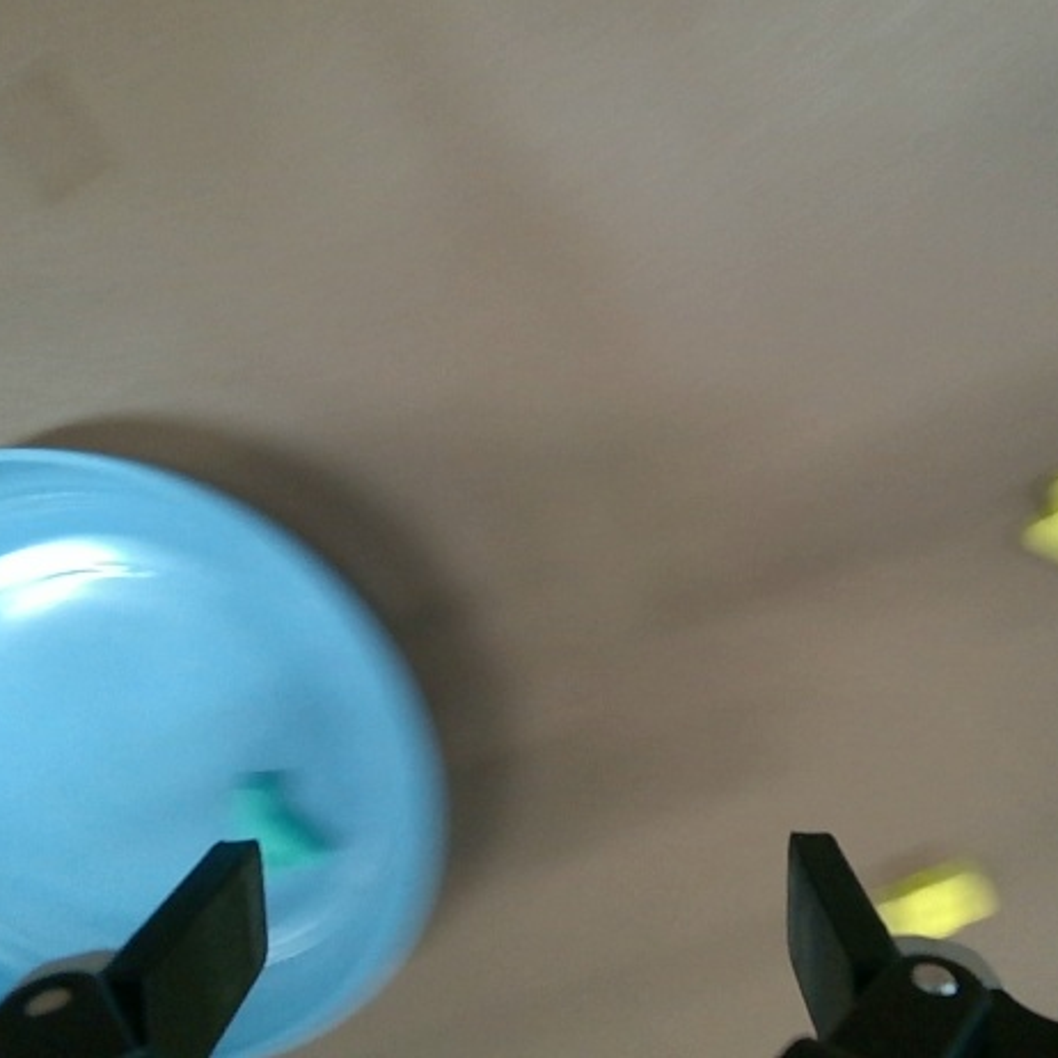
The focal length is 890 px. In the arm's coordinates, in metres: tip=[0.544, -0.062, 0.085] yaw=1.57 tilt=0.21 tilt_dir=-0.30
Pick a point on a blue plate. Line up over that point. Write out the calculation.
Blue plate: at (51, 715)
Spot straight below the gripper: (570, 642)
Offset right in the picture ≈ -0.156 m
Offset up in the picture ≈ -0.022 m
Picture right, in the arm's axes = (cos(yaw), sin(yaw)) = (cos(1.57), sin(1.57)) = (0.001, 1.000)
Picture up, in the arm's axes = (-sin(yaw), cos(yaw)) = (-1.000, 0.001)
Move = offset right * picture right + offset up * picture up = -0.156 * (0.001, 1.000) + (-0.022) * (-1.000, 0.001) = (0.022, -0.156) m
Goal = tip + move = (0.544, -0.062) + (0.022, -0.156) = (0.566, -0.218) m
Distance to move = sqrt(0.022^2 + (-0.156)^2) = 0.158 m
Lined up before the move (within 0.02 m)? 0.158 >= 0.02, so no
